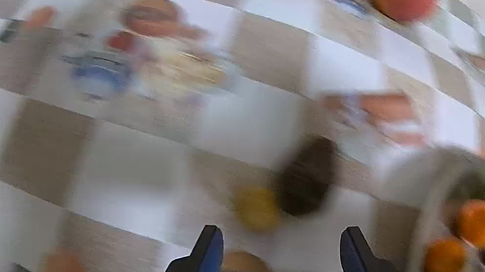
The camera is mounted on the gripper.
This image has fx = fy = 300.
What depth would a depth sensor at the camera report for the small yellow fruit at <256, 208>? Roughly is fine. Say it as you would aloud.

Sixteen centimetres.

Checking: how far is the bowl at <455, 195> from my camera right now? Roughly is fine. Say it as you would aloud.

Twenty-three centimetres.

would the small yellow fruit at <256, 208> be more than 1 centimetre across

Yes.

